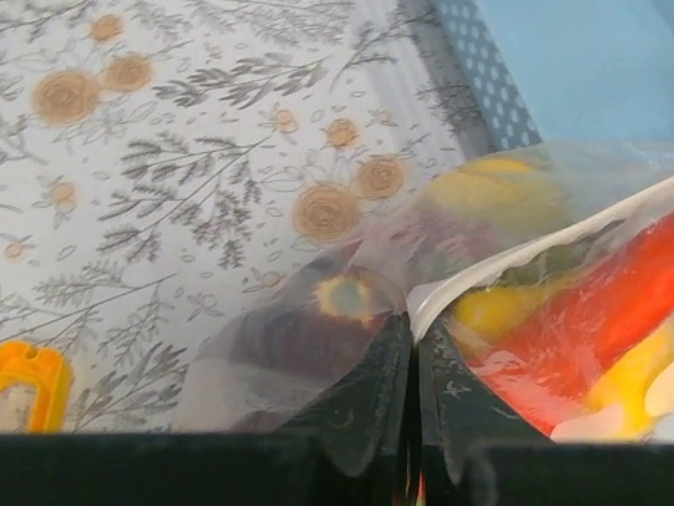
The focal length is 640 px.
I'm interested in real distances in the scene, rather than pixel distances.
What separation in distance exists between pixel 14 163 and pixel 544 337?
0.352 metres

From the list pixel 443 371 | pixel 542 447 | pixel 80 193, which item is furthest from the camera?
pixel 80 193

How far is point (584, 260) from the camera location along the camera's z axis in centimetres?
17.0

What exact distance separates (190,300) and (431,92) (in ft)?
0.657

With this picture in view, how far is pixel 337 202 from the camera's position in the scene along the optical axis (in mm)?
392

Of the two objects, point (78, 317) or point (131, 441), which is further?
point (78, 317)

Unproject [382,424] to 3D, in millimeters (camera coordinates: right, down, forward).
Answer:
(6, 23, 85)

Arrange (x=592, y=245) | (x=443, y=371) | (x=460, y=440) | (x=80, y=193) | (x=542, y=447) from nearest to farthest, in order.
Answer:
(x=542, y=447), (x=460, y=440), (x=443, y=371), (x=592, y=245), (x=80, y=193)

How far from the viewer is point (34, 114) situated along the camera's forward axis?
420 millimetres

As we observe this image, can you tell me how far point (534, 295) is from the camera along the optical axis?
17.1 centimetres

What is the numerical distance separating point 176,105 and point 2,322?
0.529ft

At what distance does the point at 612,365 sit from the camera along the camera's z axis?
0.187 m

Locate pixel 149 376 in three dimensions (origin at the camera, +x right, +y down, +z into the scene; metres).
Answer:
(-0.100, 0.068, 0.363)

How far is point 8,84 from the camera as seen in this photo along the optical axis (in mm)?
428

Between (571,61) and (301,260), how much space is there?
0.229m

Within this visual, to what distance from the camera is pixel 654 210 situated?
164 millimetres

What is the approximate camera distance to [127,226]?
393 mm

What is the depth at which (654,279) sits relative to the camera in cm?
17.3

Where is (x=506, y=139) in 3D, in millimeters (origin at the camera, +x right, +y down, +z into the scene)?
(102, -68, 369)

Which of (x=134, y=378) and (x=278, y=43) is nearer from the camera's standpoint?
(x=134, y=378)

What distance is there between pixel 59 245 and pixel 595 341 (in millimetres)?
317

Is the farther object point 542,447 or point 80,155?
point 80,155

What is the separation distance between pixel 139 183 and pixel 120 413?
0.135m
